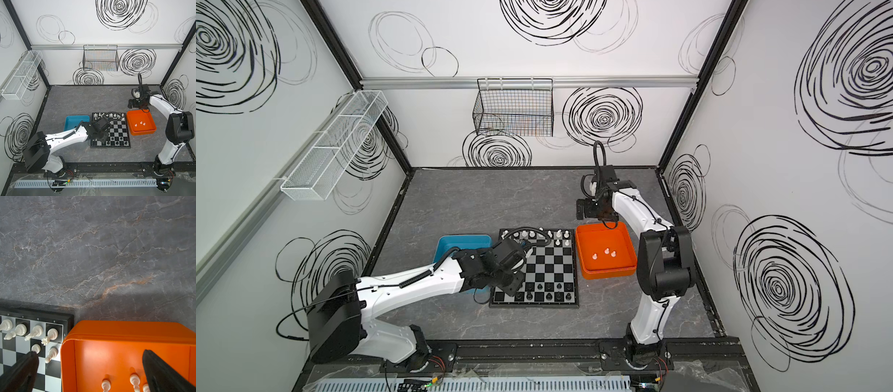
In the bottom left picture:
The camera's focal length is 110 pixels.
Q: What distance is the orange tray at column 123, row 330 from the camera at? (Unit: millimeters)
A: 154 mm
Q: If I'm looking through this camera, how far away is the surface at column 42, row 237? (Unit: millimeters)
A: 189 mm
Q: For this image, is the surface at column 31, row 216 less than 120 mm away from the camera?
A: no
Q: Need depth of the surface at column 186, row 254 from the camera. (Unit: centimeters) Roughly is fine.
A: 17 cm
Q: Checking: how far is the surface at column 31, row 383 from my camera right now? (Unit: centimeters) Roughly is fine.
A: 8 cm
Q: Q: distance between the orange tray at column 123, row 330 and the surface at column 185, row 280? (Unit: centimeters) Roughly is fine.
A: 11 cm
